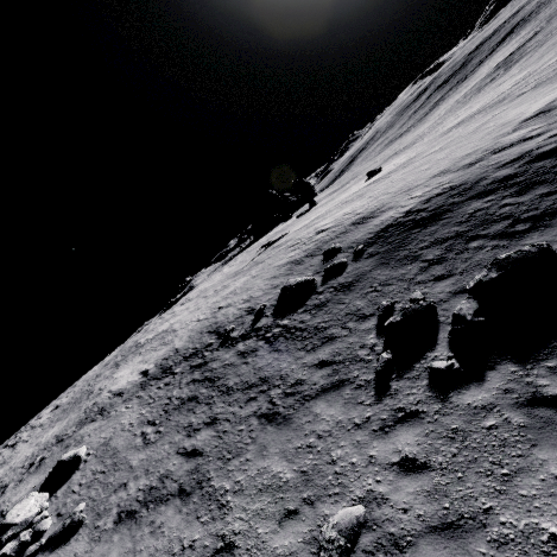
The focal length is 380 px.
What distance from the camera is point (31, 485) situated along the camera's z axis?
14.2 metres

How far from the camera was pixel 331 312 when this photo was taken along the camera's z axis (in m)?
12.9

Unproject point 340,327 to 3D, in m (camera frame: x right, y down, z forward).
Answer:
(1.90, 1.47, 11.83)

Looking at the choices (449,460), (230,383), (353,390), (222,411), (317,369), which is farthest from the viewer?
(230,383)

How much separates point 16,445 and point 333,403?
24796 millimetres

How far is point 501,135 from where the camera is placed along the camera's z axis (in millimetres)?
17910

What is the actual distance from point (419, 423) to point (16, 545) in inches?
436

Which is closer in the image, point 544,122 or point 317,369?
point 317,369

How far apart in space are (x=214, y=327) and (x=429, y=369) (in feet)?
40.8

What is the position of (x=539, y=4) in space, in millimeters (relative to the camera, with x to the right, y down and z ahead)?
(43536, -45781, 60376)

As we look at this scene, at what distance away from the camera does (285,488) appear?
774 centimetres

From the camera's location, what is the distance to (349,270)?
1498 centimetres

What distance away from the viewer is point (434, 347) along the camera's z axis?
8.72 m

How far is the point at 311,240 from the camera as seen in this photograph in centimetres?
2180

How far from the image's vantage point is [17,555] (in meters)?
10.5

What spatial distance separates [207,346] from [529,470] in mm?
13405

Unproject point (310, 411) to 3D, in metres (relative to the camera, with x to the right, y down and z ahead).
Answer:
(0.76, 3.14, 9.27)

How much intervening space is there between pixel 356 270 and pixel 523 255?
6.34 m

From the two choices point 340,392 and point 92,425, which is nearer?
point 340,392

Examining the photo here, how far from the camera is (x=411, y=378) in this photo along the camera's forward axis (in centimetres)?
834

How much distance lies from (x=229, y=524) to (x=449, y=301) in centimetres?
710

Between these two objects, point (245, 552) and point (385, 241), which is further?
point (385, 241)

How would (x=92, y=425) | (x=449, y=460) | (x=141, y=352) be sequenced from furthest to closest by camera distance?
(x=141, y=352) > (x=92, y=425) > (x=449, y=460)
